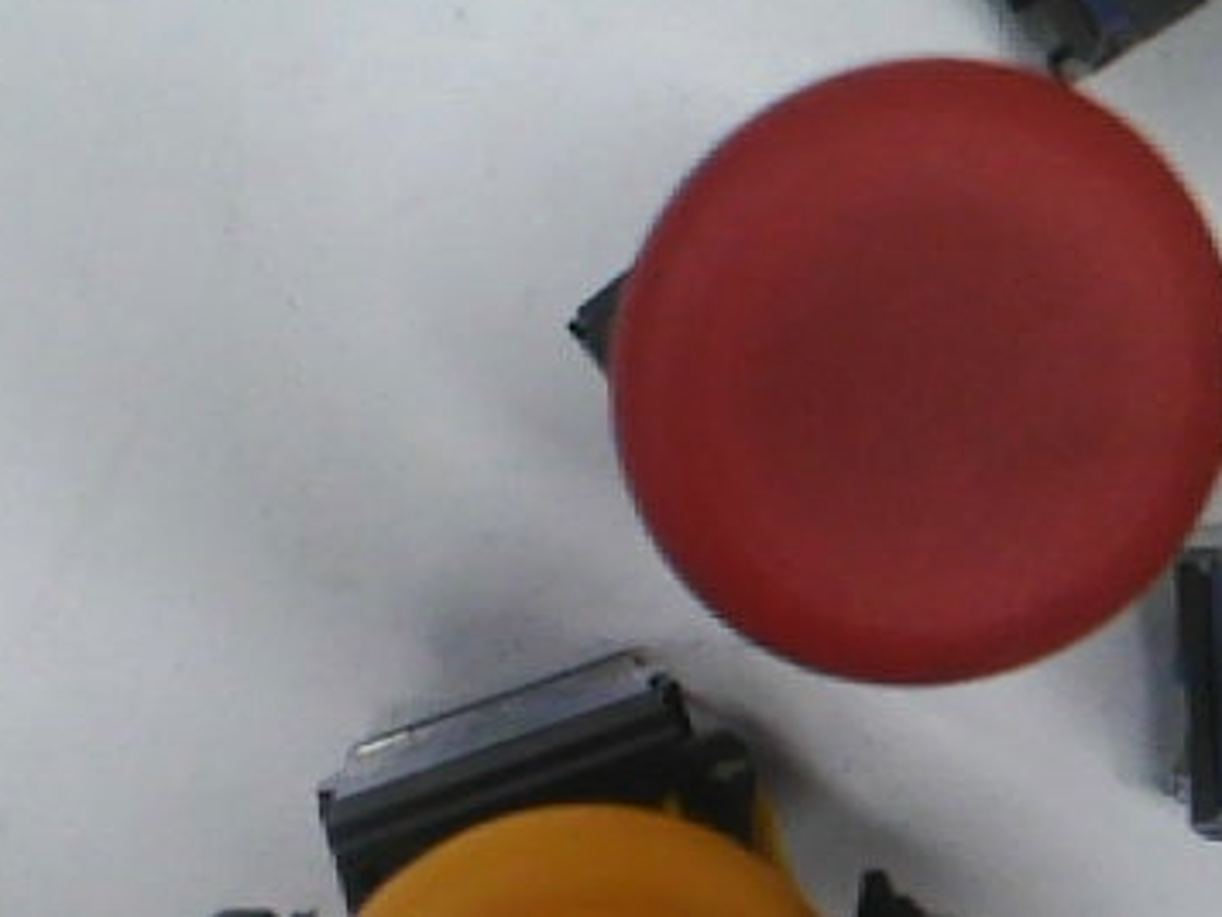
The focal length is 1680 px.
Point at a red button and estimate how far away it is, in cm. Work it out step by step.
Pixel: (928, 331)
Edge pixels: (923, 60), (923, 681)
Apparent size = 681 − 60 = 621 px
True size ≈ 3.8 cm
Depth = focal length × true size ÷ apparent size = 1680 × 3.8 ÷ 621 = 10.3 cm
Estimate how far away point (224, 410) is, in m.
0.178
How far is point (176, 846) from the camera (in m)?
0.184
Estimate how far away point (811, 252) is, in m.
0.100
